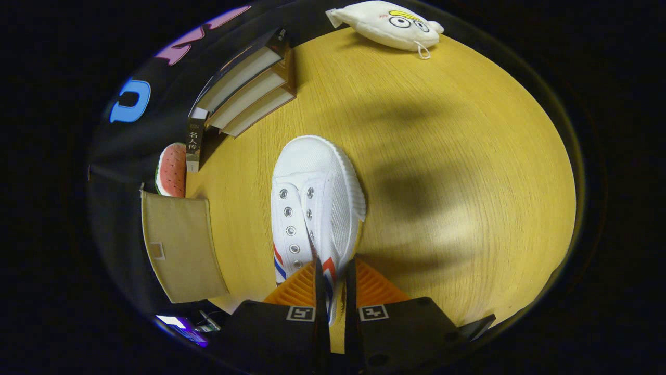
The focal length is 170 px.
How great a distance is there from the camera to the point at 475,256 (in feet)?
0.389

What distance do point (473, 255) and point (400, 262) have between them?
3.16 inches

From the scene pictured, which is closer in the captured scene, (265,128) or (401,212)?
(401,212)

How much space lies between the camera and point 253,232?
242 millimetres

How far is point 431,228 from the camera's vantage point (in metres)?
0.143

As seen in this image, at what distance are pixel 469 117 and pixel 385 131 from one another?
0.104 meters

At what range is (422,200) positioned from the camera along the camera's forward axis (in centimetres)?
14.9

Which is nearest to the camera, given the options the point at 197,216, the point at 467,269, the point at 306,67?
the point at 467,269

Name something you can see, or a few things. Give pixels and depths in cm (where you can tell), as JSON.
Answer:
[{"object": "beige box", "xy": [179, 244]}, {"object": "plush pouch", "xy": [388, 23]}, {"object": "wooden table", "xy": [442, 157], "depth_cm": 14.2}]

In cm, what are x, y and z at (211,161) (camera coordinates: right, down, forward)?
(-31.7, -9.4, 33.7)

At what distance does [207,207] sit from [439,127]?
1.518 ft

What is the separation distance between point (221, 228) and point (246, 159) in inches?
6.98

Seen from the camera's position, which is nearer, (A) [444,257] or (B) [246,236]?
(A) [444,257]

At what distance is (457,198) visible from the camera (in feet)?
0.441

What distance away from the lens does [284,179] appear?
156mm

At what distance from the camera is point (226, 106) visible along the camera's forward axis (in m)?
0.195

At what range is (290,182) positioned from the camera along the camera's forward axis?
15.3 centimetres

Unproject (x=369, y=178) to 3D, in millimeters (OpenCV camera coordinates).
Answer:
(32, -18, 173)
